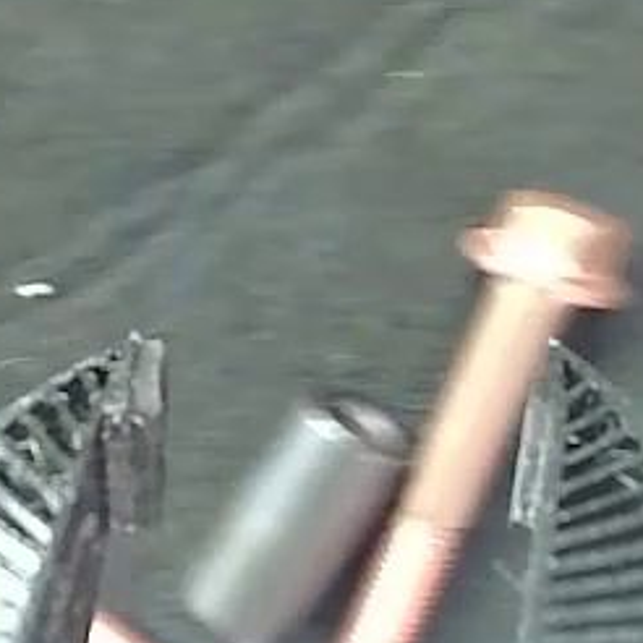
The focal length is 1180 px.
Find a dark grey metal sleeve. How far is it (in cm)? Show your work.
Pixel: (291, 521)
Endpoints: (218, 637), (374, 408)
Apparent span = √((374 − 218)² + (637 − 408)²) = 277 px
Actual span ≈ 4.4 cm
Depth = focal length × actual span / apparent span = 1180 × 4.4 / 277 = 18.7 cm
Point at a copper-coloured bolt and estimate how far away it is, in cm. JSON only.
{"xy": [477, 437], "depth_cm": 16.4}
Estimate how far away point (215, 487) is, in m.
0.192
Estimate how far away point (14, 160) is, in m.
0.205
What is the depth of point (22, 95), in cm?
20.5
